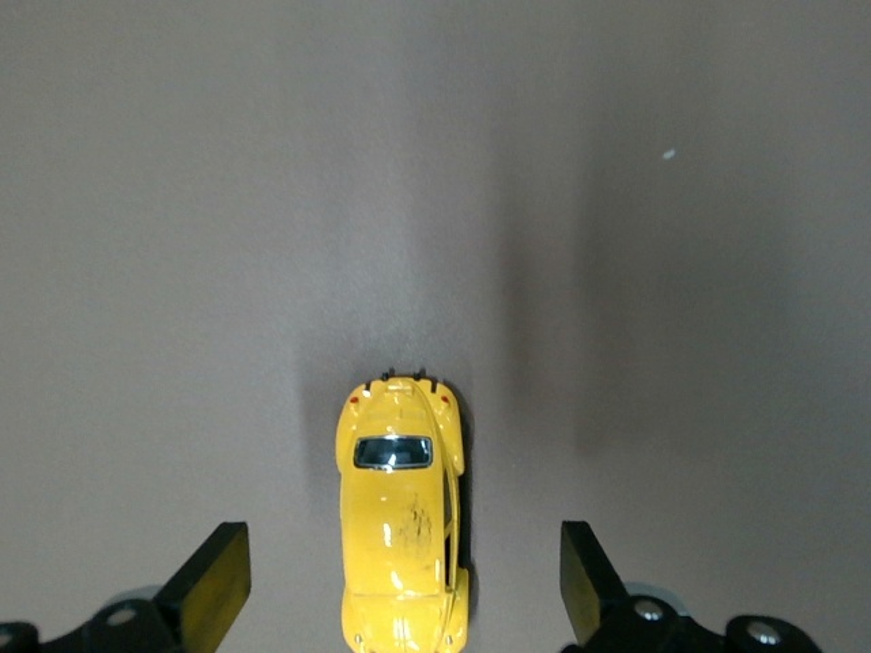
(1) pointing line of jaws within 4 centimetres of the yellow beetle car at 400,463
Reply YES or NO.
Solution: YES
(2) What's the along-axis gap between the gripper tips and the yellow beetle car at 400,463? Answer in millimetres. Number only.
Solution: 9
